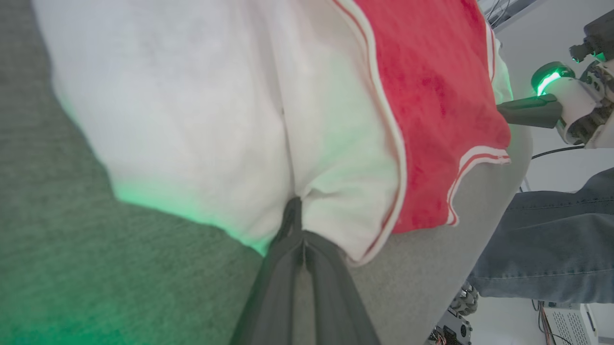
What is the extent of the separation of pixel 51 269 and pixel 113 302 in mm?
18

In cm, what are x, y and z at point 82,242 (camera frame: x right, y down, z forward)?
(-6.0, 2.0, 6.1)

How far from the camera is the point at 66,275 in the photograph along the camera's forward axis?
0.059 m

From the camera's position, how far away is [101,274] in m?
0.063

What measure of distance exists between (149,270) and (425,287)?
0.473 feet

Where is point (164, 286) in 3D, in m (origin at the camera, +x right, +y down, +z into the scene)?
(-0.043, 0.037, 0.071)

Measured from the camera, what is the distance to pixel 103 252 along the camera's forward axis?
0.063 meters

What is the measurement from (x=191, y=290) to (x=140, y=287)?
1.4 centimetres

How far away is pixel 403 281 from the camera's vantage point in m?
0.129

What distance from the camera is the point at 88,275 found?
0.061 m

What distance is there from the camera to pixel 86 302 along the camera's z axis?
60 mm

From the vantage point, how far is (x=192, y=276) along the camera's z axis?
0.074 m

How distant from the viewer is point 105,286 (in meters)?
0.063

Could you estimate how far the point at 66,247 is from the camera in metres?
0.060

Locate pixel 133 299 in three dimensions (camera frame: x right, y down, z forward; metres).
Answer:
(-0.050, 0.039, 0.066)
